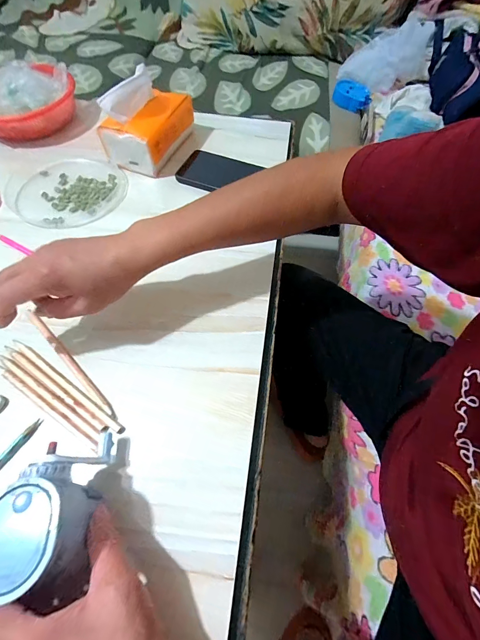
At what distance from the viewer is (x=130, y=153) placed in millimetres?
463

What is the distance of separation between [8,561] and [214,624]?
15.0 cm

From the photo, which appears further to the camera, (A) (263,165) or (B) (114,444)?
(A) (263,165)

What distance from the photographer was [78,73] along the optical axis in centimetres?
94.1

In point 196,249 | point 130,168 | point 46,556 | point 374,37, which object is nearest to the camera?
point 46,556

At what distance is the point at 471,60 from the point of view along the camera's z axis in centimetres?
69.0

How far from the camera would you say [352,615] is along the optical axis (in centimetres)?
49.1

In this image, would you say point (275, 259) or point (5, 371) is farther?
point (275, 259)

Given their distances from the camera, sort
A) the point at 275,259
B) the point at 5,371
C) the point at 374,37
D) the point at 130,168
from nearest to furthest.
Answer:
the point at 5,371 < the point at 275,259 < the point at 130,168 < the point at 374,37

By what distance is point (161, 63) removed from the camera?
0.99m

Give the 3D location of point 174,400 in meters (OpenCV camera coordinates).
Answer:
(-0.065, 0.078, 0.339)

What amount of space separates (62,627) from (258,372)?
0.713 ft

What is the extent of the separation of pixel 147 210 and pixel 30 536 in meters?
0.37

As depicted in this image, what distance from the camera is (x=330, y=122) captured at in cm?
82.8

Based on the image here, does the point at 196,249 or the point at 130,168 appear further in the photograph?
the point at 130,168

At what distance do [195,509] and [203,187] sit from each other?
0.41 metres

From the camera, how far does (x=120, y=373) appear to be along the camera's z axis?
1.146ft

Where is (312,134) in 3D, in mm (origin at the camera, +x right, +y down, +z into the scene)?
(199, -508, 803)

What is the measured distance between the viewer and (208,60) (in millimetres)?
972

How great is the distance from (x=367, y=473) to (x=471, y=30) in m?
1.23

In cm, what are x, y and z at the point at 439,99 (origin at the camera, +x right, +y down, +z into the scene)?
(52.0, -57.5, 73.2)

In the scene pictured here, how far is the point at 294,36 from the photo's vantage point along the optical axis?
0.92 m

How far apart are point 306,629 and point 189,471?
23.40 inches
